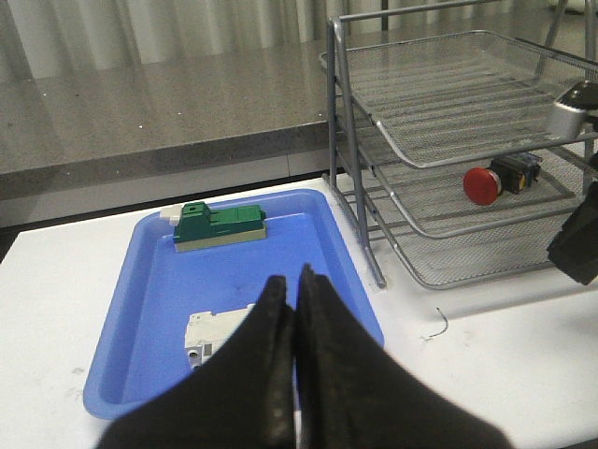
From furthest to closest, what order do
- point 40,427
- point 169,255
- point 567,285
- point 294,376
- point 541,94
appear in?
1. point 169,255
2. point 541,94
3. point 567,285
4. point 40,427
5. point 294,376

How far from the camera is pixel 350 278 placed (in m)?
0.48

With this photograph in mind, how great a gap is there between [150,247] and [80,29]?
2.705 ft

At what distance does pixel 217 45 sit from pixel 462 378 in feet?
3.52

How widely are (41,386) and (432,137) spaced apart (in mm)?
444

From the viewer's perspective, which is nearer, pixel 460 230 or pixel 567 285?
pixel 460 230

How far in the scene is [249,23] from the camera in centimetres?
122.2

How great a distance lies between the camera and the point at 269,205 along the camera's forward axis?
2.102 feet

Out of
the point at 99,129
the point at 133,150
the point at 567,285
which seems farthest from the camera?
the point at 99,129

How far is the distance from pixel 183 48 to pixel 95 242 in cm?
73.7

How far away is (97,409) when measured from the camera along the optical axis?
14.58 inches

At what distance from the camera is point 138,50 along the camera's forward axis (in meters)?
1.20

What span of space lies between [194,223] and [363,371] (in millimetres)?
529

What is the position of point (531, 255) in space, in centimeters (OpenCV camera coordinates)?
(25.8, 5.8, 51.6)

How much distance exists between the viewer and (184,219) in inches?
22.75

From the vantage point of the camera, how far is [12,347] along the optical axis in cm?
48.4

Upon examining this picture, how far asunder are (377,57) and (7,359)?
604mm

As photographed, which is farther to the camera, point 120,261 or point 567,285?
point 120,261

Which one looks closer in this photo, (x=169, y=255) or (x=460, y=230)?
(x=460, y=230)

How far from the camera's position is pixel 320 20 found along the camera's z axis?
4.120 ft

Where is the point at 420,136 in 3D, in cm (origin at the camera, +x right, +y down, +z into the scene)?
(12.2, -6.8, 46.6)

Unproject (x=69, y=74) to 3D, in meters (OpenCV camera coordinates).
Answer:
(-0.586, -0.329, 1.177)

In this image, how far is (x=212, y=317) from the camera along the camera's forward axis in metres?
0.43
